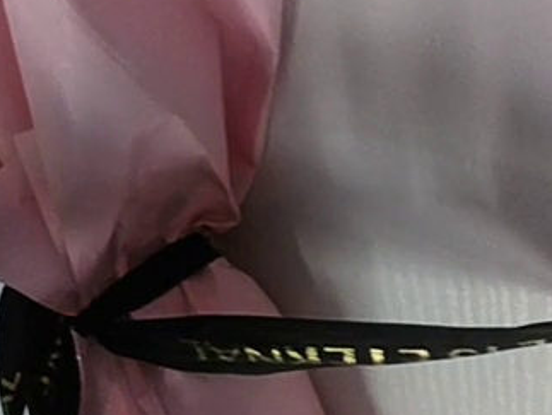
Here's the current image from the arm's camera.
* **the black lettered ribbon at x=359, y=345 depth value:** 129 millimetres.
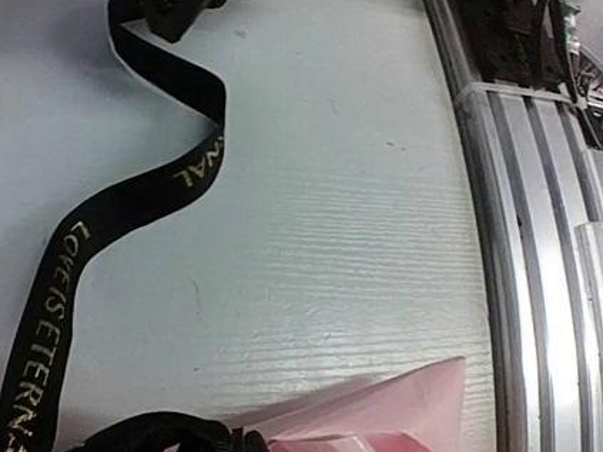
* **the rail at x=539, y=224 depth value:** 255 millimetres.
